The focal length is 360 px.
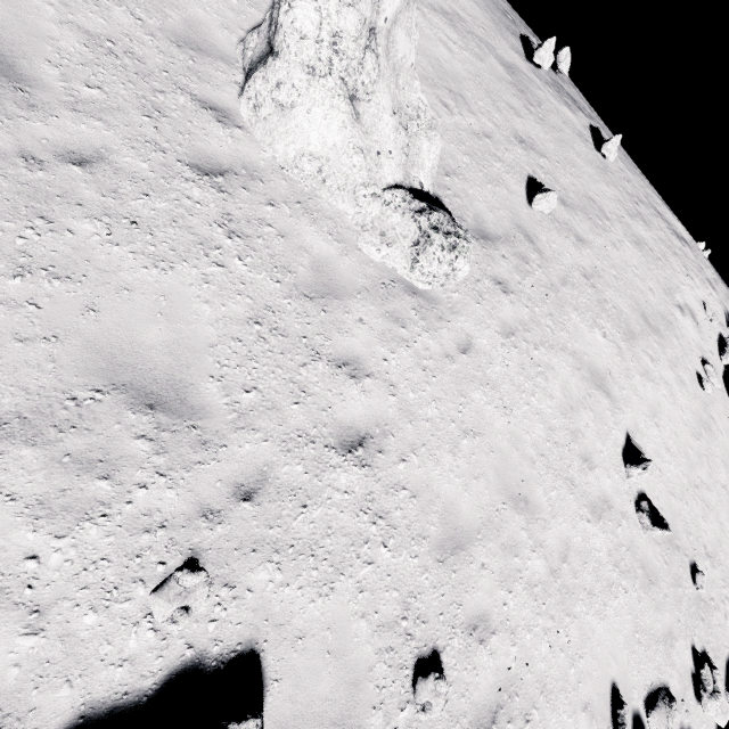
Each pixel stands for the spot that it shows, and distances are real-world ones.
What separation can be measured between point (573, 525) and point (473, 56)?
11.9 meters

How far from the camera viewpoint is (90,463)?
333cm

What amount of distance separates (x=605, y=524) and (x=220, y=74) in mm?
10655

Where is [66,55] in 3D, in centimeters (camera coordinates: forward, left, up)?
(436, 356, 370)

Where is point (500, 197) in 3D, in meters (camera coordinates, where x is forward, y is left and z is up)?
(8.62, -3.22, 3.95)

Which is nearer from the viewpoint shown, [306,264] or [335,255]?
[306,264]

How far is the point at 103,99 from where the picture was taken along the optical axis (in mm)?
4426

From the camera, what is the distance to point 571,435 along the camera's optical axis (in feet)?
24.9

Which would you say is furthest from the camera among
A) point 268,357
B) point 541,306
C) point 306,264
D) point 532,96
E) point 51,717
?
point 532,96

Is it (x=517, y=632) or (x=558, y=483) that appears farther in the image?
(x=558, y=483)

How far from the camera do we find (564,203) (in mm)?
10227

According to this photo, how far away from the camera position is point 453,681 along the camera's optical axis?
4742 millimetres

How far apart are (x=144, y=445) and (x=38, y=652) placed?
1.66 m

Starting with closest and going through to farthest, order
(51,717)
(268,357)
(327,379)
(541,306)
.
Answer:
(51,717)
(268,357)
(327,379)
(541,306)

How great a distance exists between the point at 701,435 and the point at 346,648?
13.0 metres

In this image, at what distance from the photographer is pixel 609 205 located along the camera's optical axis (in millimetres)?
11867

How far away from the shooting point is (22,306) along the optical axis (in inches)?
133

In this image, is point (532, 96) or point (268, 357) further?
point (532, 96)

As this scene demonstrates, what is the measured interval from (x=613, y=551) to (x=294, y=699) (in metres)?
6.88

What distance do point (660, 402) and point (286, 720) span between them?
11.6 meters

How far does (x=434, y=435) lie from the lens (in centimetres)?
566

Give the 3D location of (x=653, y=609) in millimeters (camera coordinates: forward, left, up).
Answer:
(7672, -6078, -5167)

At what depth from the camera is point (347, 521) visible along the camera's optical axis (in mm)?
4508
